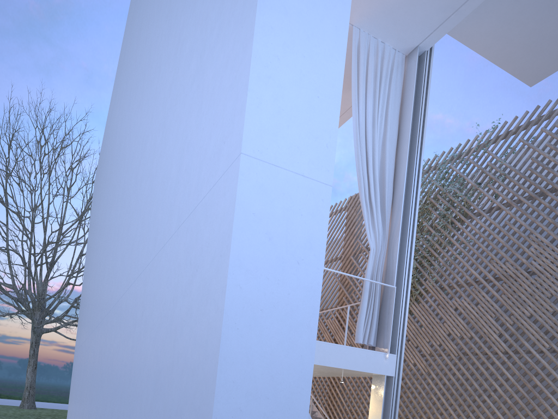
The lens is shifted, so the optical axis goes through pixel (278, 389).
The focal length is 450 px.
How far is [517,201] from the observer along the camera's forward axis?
15.0ft

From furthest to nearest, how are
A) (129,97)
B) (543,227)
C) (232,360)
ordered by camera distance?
1. (543,227)
2. (129,97)
3. (232,360)

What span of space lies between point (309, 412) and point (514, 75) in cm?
446

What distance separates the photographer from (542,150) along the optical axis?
4402 millimetres

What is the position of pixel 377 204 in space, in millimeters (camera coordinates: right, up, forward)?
(742, 1395, 3381)

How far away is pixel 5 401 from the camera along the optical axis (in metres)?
14.9

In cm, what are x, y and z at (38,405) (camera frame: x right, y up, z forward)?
(-773, -50, 1441)

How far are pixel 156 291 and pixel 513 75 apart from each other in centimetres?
420

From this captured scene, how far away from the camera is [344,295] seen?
674 centimetres

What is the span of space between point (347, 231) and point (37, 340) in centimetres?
979

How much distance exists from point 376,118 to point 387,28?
2.01ft

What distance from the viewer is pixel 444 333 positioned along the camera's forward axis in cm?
506

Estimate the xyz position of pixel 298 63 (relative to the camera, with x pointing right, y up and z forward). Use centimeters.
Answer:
(4, 60, 83)

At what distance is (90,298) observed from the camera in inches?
191

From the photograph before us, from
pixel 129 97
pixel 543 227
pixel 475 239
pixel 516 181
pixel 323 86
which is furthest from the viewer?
pixel 475 239

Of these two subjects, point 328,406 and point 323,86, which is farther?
point 328,406

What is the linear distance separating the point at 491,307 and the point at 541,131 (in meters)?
1.76

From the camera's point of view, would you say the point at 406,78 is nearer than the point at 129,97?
No

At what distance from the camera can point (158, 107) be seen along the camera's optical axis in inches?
68.9

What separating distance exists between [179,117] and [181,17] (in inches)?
17.5

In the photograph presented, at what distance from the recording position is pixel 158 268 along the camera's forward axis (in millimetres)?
1379

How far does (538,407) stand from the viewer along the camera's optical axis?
4131 millimetres

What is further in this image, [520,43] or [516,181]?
[516,181]
